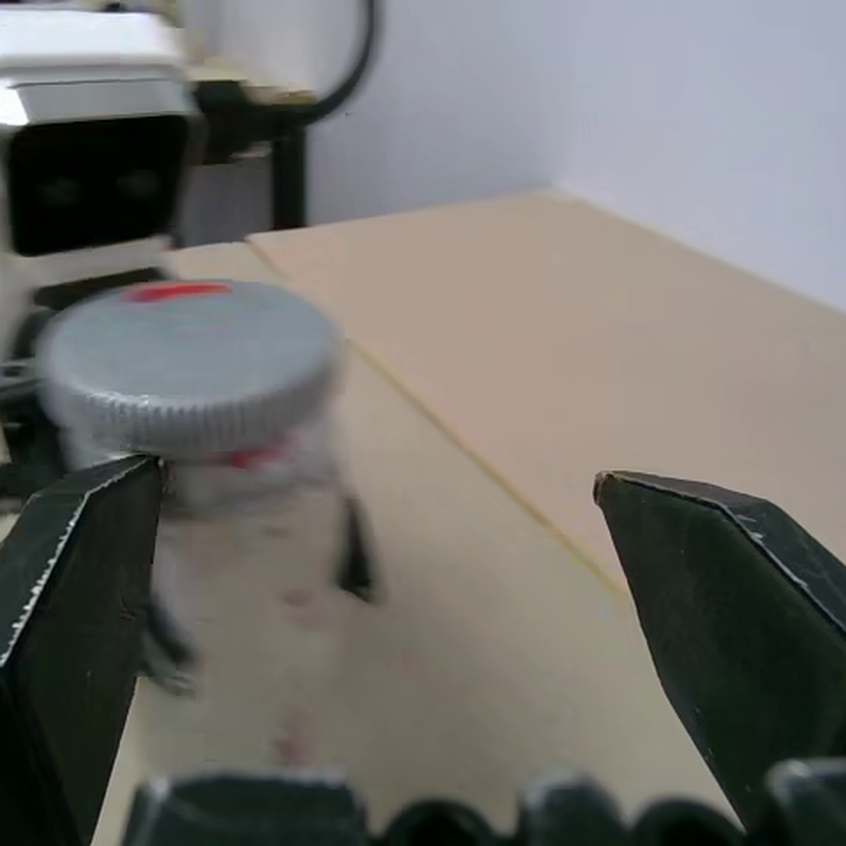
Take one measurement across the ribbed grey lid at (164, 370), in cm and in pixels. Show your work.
True size ≈ 4.9 cm
Opposite edges: (42, 376), (338, 362)
Size in the image = √((338 − 42)² + (376 − 362)²) = 296 px
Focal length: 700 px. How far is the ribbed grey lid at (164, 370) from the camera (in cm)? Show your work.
Depth = focal length × true size ÷ size in the image = 700 × 4.9 ÷ 296 = 11.6 cm
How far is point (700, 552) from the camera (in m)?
0.077
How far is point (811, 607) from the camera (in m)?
0.062
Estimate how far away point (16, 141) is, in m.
0.135
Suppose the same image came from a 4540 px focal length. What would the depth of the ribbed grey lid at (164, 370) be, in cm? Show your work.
Depth = focal length × true size ÷ size in the image = 4540 × 4.9 ÷ 296 = 75.2 cm
